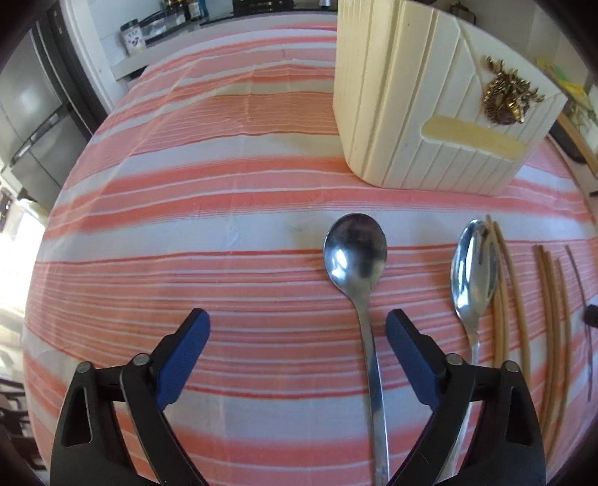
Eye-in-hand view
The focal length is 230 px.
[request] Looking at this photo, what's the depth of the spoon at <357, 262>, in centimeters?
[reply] 11.4 centimeters
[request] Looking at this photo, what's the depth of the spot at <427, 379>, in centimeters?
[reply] 6.2 centimeters
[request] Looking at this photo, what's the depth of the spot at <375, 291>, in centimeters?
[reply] 12.0 centimeters
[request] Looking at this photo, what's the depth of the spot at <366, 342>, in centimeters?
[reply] 10.8 centimeters
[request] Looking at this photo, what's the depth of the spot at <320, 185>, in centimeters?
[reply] 15.0 centimeters
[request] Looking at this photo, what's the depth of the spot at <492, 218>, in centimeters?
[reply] 13.7 centimeters
